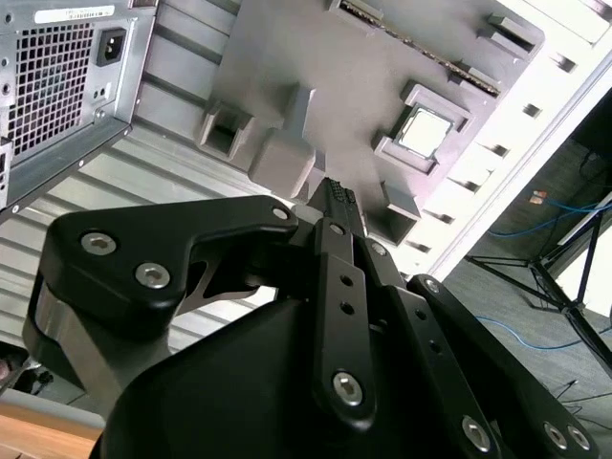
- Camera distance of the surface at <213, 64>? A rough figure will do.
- Looks like 311 millimeters.
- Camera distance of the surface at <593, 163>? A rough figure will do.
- Looks like 1223 millimeters.
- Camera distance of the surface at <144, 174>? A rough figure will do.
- Looks like 366 millimeters.
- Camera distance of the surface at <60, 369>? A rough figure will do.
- Looks like 84 millimeters.
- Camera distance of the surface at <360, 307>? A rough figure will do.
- Looks like 87 millimeters.
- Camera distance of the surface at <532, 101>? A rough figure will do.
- Looks like 317 millimeters.
